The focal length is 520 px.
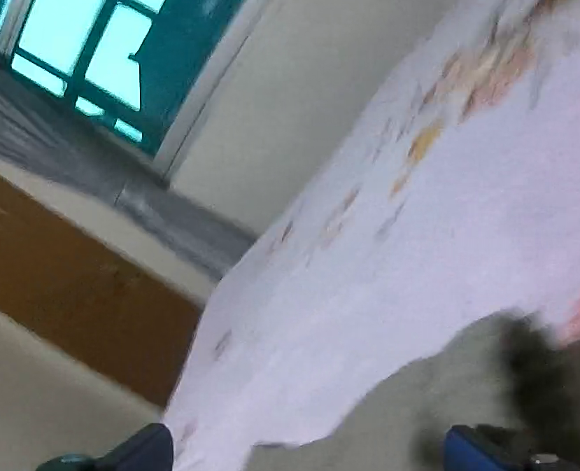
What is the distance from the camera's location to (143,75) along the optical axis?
1.969 metres

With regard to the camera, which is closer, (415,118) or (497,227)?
(497,227)

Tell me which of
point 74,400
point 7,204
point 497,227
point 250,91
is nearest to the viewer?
point 497,227

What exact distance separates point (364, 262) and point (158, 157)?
1.665 metres

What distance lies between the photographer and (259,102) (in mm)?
1838

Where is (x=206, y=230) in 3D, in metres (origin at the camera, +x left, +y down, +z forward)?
(0.321, -0.022, 2.005)

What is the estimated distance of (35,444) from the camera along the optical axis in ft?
7.446

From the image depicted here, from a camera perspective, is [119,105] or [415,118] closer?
[415,118]

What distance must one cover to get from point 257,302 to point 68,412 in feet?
6.664

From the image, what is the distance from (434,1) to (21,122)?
5.160 feet

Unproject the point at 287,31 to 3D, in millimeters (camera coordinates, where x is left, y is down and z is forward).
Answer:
(14, -703, 1704)

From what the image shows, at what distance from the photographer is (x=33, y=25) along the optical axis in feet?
6.282

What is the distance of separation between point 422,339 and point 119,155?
190.1cm

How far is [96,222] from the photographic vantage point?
2177 millimetres

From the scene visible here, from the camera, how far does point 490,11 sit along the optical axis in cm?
71.5

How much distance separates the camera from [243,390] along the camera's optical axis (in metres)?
0.727

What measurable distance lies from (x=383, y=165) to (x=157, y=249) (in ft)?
5.279

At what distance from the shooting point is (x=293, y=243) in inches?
40.07

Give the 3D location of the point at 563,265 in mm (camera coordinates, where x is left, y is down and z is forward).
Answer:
(-149, 12, 257)

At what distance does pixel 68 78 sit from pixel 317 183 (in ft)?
4.701

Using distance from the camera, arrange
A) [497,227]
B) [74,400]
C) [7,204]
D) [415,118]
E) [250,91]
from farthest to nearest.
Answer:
[74,400]
[7,204]
[250,91]
[415,118]
[497,227]

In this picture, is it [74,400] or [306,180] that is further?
[74,400]

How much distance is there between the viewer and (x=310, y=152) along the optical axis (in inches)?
73.52
